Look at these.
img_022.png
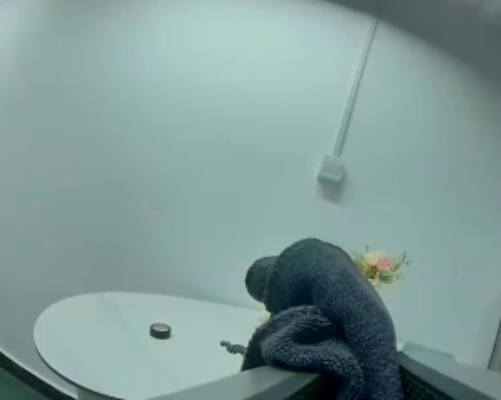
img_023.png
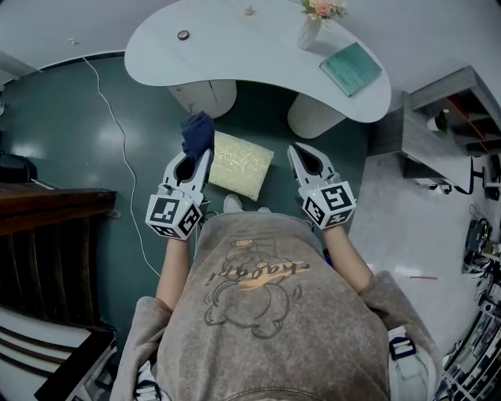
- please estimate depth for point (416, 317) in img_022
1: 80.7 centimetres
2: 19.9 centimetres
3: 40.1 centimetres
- 1: 80.7 centimetres
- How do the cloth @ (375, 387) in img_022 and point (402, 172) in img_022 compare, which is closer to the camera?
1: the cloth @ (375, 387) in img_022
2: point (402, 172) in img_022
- 1: the cloth @ (375, 387) in img_022
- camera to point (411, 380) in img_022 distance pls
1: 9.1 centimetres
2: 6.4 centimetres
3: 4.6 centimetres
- 2: 6.4 centimetres
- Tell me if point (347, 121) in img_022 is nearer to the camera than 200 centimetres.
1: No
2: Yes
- 2: Yes
